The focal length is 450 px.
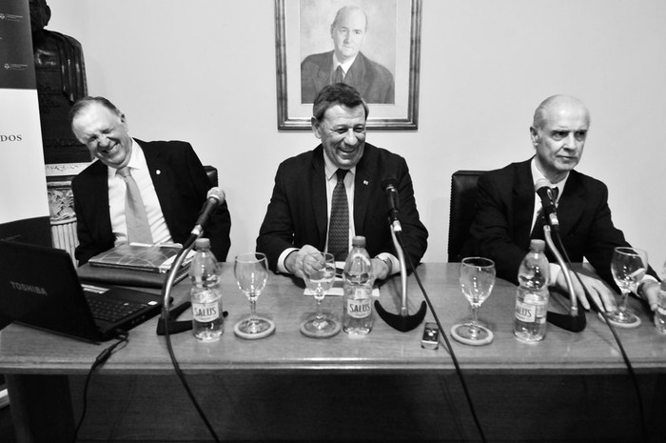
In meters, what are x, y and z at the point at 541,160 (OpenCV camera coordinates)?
(0.74, -0.22, 1.61)

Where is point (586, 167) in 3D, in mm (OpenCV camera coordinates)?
(1449, -310, 2594)

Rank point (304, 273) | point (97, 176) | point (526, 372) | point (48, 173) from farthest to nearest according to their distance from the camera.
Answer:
point (48, 173)
point (97, 176)
point (304, 273)
point (526, 372)

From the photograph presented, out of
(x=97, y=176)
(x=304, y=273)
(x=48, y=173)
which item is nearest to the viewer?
(x=304, y=273)

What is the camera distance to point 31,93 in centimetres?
207

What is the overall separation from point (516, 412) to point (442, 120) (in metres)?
1.69

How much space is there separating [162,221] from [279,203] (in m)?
0.56

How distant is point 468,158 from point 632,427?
161 cm

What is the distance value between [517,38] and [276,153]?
4.75ft

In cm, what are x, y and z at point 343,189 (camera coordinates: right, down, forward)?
(4, -12, 172)

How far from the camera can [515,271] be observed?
4.39ft

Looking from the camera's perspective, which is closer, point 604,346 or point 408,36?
point 604,346

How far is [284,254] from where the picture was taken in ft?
4.62

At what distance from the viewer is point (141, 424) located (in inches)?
50.6

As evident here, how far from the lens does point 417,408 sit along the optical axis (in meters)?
1.25

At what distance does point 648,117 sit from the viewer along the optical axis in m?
2.52

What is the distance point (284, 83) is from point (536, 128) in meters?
1.39

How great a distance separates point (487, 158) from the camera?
8.51 feet

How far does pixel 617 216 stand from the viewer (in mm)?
2666

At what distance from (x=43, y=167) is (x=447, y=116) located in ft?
6.79

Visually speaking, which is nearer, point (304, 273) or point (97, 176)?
point (304, 273)

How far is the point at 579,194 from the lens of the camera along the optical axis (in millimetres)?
1574
